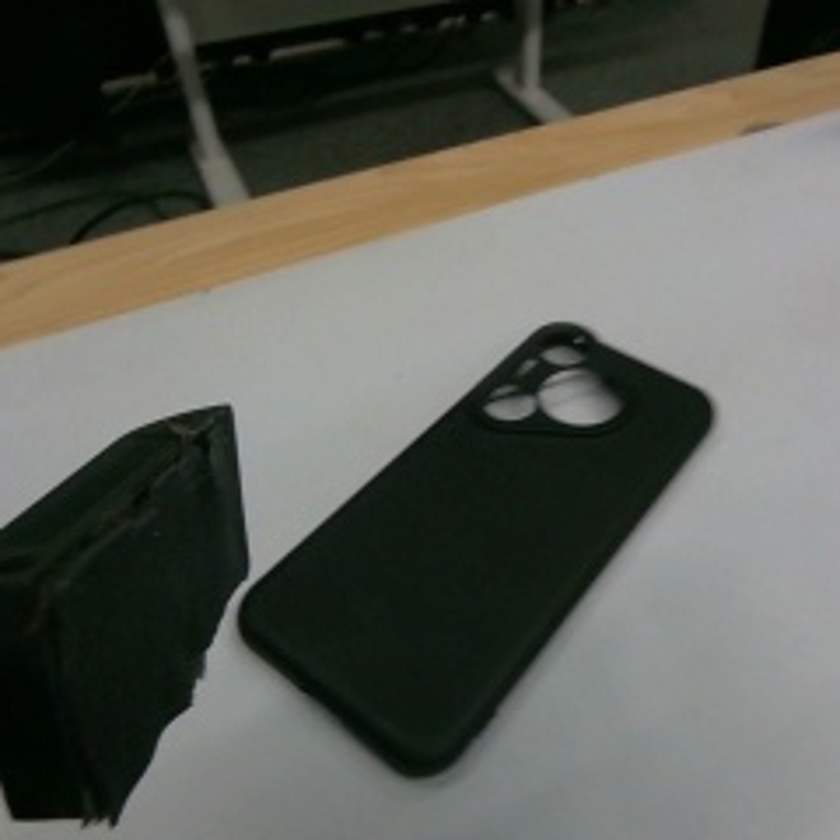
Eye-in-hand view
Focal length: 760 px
* **viewer distance to the case at pixel (481,533):** 23.1 cm
* **width (the case at pixel (481,533)):** 7.5 cm
